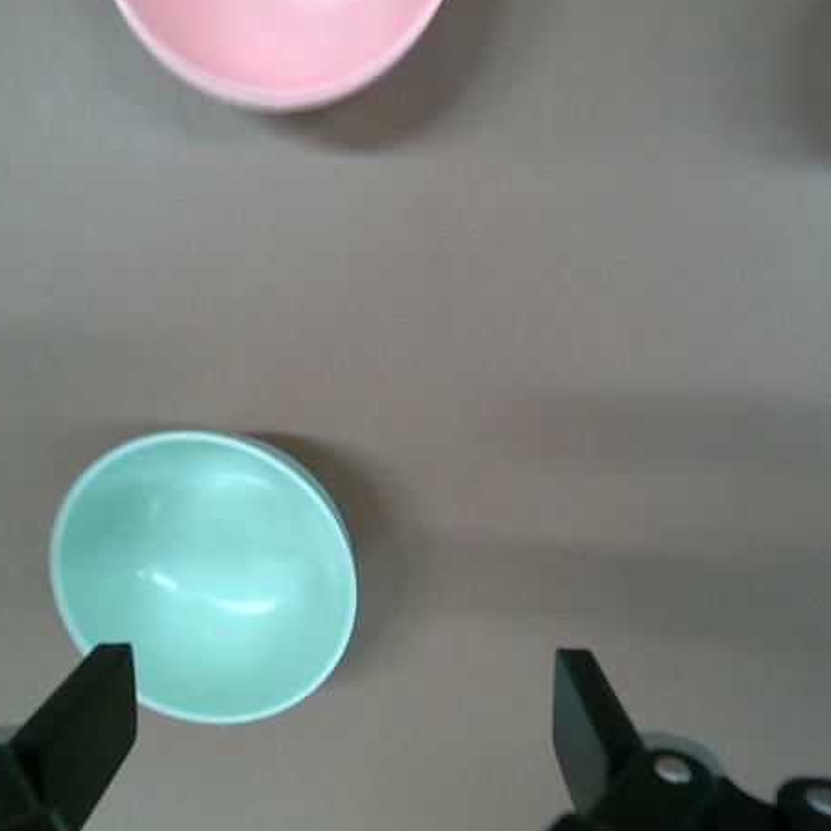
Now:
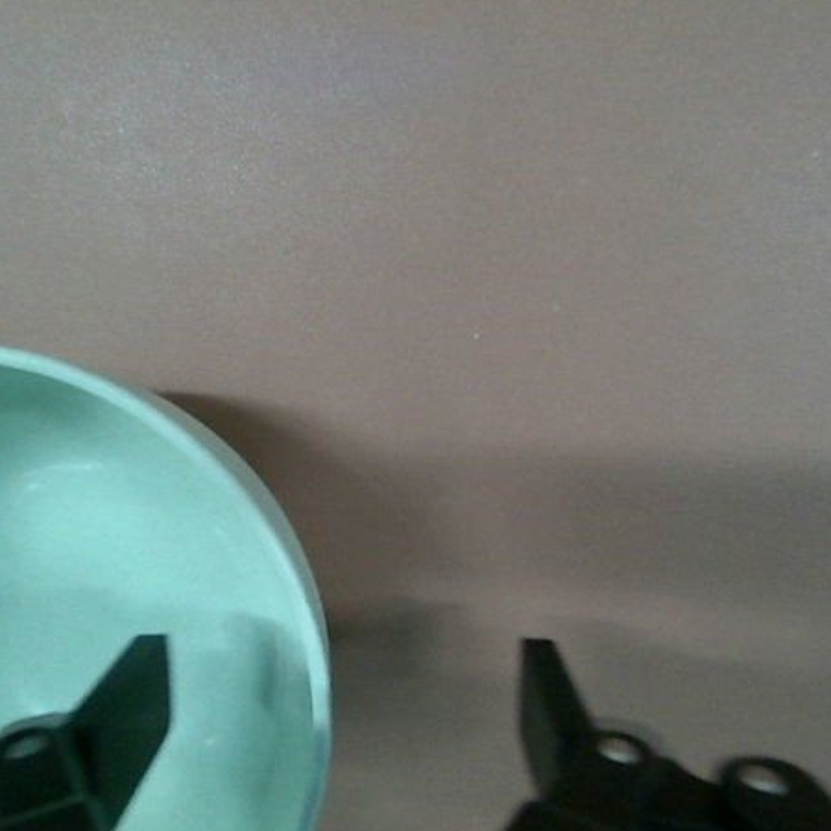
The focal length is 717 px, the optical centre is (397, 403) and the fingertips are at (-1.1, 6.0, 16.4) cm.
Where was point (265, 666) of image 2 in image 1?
[320, 572]
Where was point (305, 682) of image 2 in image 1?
[341, 579]
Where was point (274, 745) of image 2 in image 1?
[327, 610]
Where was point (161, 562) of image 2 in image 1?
[268, 520]
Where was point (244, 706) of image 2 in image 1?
[310, 592]
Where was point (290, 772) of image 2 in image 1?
[336, 622]
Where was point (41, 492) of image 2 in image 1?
[206, 490]
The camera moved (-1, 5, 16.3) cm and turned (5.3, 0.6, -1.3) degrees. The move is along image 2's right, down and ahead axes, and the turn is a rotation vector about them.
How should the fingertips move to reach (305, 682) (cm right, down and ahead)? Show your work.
Same point in image 1: (341, 579)
Lens distortion: small, but the parallax is too slight for a reliable depth
Estimated depth ~ 16.5 cm
Right of the camera = (x - centre x) * depth / focal length = (305 - 397) * 16.5 / 717 = -2.1 cm
Down from the camera = (y - centre y) * depth / focal length = (682 - 403) * 16.5 / 717 = 6.4 cm
Offset = (right, down, depth) - fingertips = (-2.1, 6.4, 16.5) - (-1.1, 6.0, 16.4) = (-1.0, 0.4, 0.1) cm
Would the fingertips close on that exact spot? yes
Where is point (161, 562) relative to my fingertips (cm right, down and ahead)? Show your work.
Same point in image 1: (268, 520)
Lens distortion: small
Corrected for the turn = (268, 520) rotated by (-5.3, -0.6, 1.3) degrees = (254, 586)
Parallax in x = 254 - 161 = 93 px
Pixels from centre = 254 - 397 = -143 px
Depth = (focal length * move right - pixels from centre * move ahead) / parallax = (717 * (-1) - (-143) * 16.3) / 93 = (-717 - (-2330.9)) / 93 = 1613.9 / 93 = 17.4 cm
Right of the camera = (x - centre x) * depth / focal length = (161 - 397) * 17.4 / 717 = -5.7 cm
Down from the camera = (y - centre y) * depth / focal length = (562 - 403) * 17.4 / 717 = 3.9 cm
Offset = (right, down, depth) - fingertips = (-5.7, 3.9, 17.4) - (-1.1, 6.0, 16.4) = (-4.6, -2.1, 1.0) cm
Would the fingertips close on that exact spot? no
